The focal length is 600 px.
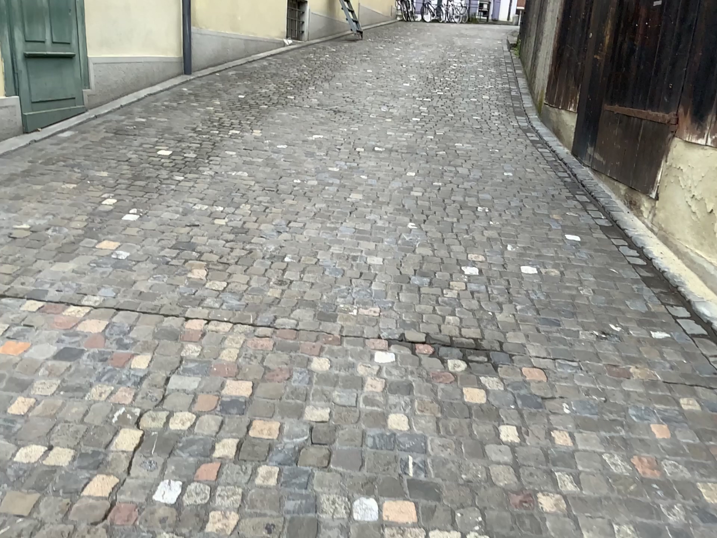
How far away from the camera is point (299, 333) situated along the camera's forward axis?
8.59ft

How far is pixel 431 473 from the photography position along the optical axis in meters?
1.94

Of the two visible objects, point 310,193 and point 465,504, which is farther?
point 310,193

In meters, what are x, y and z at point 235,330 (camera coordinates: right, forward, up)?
(-0.51, 2.59, -0.27)

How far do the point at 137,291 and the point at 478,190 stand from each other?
2.79m

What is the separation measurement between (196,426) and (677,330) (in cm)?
231

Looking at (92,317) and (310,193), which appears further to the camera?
(310,193)

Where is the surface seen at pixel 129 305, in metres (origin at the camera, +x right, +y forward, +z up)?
(-1.02, 2.72, -0.16)

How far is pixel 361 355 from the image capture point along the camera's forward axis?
2502 millimetres

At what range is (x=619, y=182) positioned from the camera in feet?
14.9

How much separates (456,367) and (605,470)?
0.69m

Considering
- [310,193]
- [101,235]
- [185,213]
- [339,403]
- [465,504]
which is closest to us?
[465,504]

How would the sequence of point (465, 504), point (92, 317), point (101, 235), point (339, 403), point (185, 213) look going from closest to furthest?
1. point (465, 504)
2. point (339, 403)
3. point (92, 317)
4. point (101, 235)
5. point (185, 213)

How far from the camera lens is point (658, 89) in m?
4.07

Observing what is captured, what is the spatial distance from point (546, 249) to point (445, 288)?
968 mm

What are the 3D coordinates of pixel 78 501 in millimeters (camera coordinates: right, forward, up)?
(-790, 1718, -669)

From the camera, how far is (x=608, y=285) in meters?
3.33

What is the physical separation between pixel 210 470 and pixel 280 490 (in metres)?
0.23

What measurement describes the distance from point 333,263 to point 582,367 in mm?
1400

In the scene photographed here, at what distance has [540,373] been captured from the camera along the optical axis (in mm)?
2512

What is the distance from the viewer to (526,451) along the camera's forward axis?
2.07 metres

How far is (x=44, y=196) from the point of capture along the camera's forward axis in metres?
3.94

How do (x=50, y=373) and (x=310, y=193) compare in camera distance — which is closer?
(x=50, y=373)
